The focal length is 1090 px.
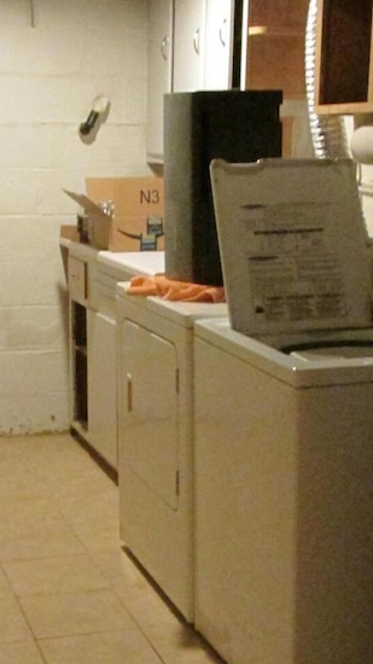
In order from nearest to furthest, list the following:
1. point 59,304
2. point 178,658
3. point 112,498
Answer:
point 178,658, point 112,498, point 59,304

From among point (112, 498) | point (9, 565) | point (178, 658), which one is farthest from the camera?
point (112, 498)

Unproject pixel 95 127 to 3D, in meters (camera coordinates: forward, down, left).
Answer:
(5.18, -0.97, 0.43)

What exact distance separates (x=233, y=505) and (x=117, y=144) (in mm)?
2824

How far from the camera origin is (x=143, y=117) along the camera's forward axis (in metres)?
5.29

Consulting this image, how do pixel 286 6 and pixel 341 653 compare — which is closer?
pixel 341 653

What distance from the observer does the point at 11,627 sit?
10.6ft

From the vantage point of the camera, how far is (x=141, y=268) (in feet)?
13.5

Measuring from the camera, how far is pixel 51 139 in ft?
16.9

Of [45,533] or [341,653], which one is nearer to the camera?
[341,653]

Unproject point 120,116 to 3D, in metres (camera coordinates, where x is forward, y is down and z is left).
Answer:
(5.24, -1.03, 0.32)

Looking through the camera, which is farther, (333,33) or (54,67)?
(54,67)

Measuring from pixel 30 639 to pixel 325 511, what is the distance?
44.8 inches

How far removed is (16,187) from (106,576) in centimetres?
218

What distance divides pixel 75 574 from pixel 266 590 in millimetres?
1165

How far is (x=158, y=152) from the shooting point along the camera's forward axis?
16.9ft

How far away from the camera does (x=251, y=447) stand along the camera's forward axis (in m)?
2.70

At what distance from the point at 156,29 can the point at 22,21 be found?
0.62 meters

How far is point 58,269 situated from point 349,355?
267cm

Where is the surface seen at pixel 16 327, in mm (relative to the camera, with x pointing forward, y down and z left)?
(5217, -21, 820)

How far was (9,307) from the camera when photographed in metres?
5.19

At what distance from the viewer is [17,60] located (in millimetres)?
5027

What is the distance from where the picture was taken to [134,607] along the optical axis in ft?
11.1
